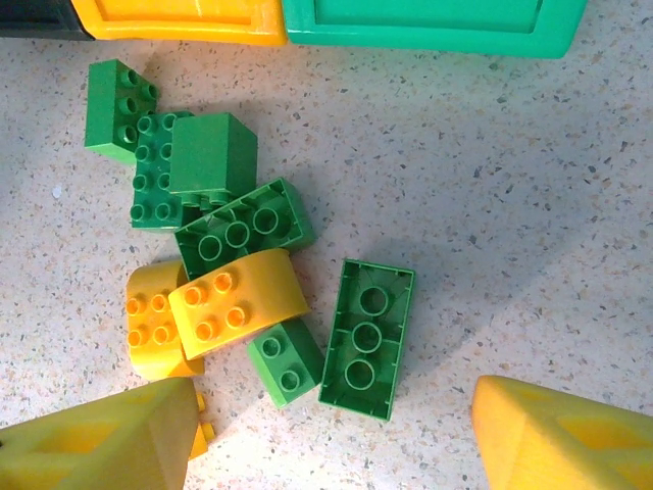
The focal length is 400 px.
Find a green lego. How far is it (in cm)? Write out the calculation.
Location: (368, 334)
Edges: (354, 410), (380, 265)
Span in the image = sqrt((380 - 354)**2 + (410 - 265)**2) = 147 px
Actual span ~ 6.3 cm
Distance = focal length * actual span / span in the image = 400 * 6.3 / 147 = 17.1 cm
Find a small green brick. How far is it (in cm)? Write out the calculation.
Location: (287, 356)
Edges: (268, 328), (306, 391)
Span in the image = sqrt((306 - 268)**2 + (391 - 328)**2) = 74 px
Actual span ~ 3.1 cm
Distance = focal length * actual span / span in the image = 400 * 3.1 / 74 = 16.8 cm
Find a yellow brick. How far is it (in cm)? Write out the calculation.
Location: (252, 293)
Edges: (177, 324), (295, 276)
Span in the image = sqrt((295 - 177)**2 + (324 - 276)**2) = 127 px
Actual span ~ 5.8 cm
Distance = focal length * actual span / span in the image = 400 * 5.8 / 127 = 18.3 cm
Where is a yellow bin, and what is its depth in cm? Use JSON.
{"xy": [222, 20], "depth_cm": 19.2}
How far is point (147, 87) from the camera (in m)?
0.228
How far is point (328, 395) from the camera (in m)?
0.175
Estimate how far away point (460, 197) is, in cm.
18.8
